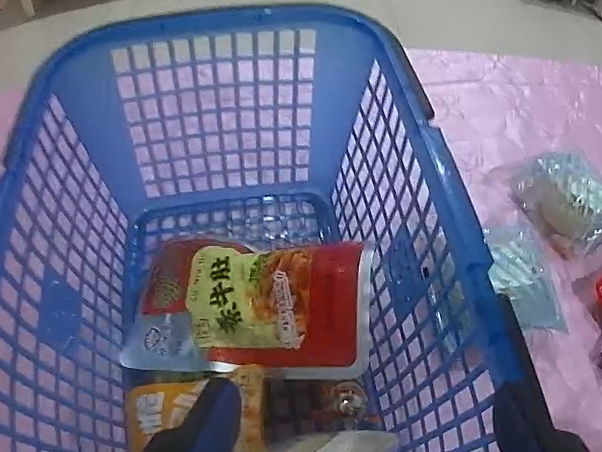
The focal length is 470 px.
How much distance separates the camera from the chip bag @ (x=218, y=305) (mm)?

214 millimeters

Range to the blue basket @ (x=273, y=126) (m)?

0.258 meters

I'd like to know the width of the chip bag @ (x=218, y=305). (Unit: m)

0.055 meters

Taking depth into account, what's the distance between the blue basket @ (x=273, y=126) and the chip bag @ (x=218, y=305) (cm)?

10.9 centimeters

